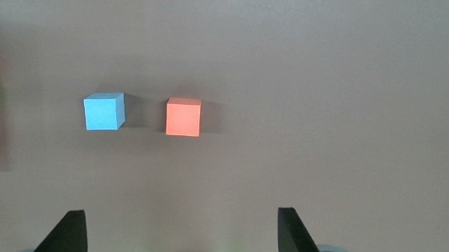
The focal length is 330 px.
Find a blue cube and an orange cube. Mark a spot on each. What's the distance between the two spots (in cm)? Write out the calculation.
Blue cube: pixel (103, 112), depth ≈ 59.3 cm
Orange cube: pixel (184, 117), depth ≈ 59.7 cm
Difference in the image plane ≈ 14.7 cm
Depth difference = 59.7 - 59.3 = 0.4 cm
Straight-line distance = sqrt(difference in the image plane^2 + depth difference^2) = sqrt(14.7^2 + 0.4^2) = 14.7 cm
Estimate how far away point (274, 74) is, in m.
0.64
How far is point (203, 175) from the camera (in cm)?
68.3
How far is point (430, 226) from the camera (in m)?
0.70
